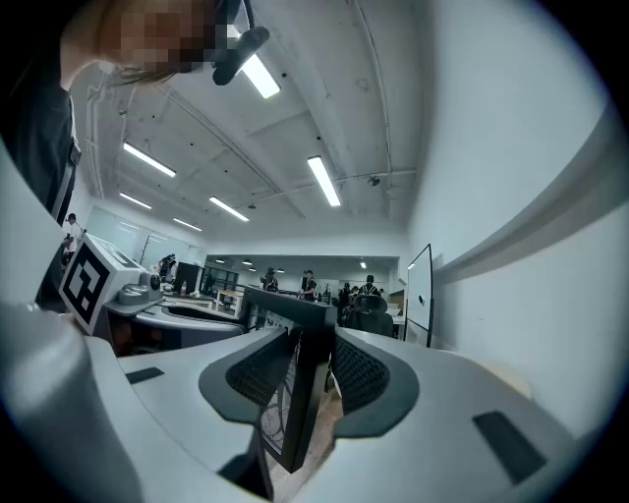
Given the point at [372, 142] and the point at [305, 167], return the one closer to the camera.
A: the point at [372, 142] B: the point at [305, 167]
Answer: A: the point at [372, 142]
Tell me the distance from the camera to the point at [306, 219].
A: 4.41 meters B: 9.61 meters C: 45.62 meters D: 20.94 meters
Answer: A: 4.41 meters
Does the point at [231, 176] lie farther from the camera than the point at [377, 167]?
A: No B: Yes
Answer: B: Yes
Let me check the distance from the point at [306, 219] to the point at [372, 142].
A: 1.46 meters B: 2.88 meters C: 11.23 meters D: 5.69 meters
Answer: B: 2.88 meters
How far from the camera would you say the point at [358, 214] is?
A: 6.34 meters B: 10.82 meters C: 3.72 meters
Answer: C: 3.72 meters
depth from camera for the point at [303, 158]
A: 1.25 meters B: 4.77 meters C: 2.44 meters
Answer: C: 2.44 meters
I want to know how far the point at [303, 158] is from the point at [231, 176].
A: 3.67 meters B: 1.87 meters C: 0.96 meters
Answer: B: 1.87 meters
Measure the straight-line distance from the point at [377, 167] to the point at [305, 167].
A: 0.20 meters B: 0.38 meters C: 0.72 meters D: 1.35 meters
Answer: D: 1.35 meters
